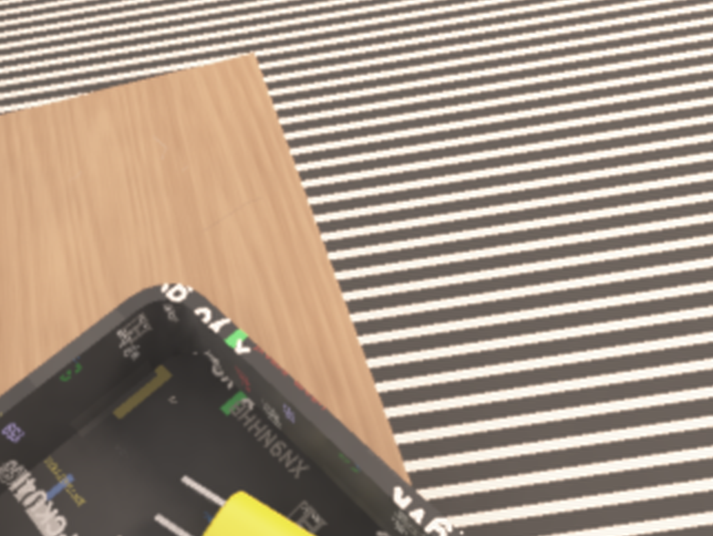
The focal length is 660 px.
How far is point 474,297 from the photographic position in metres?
0.24

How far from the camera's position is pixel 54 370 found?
0.18 metres

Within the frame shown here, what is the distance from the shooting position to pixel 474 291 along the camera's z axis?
0.24 meters

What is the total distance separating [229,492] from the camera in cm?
19.1

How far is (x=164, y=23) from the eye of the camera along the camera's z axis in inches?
12.96

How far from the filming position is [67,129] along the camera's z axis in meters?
0.29

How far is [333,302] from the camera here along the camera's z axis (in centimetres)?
23.6
